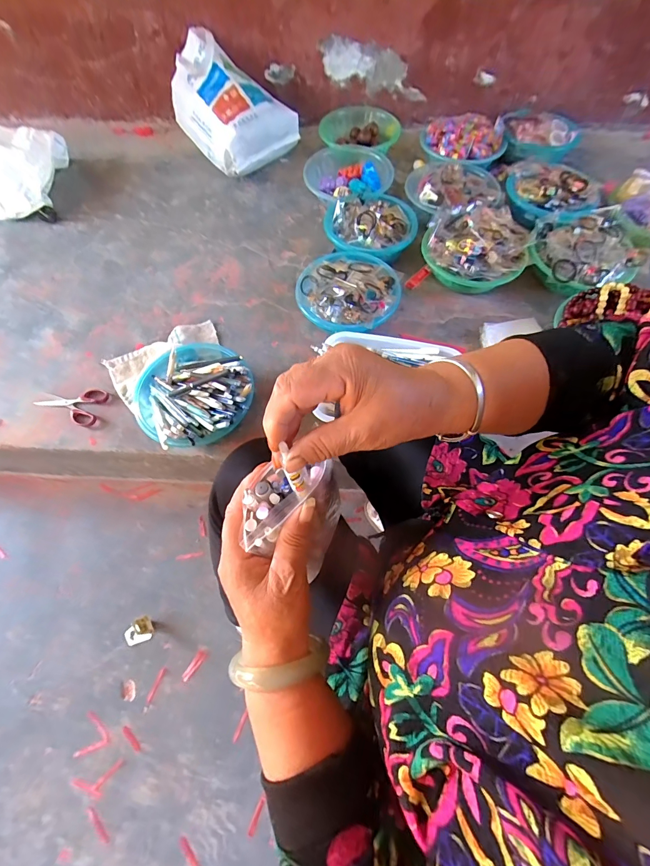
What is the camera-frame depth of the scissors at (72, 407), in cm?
76.9
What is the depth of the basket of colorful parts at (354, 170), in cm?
103.0
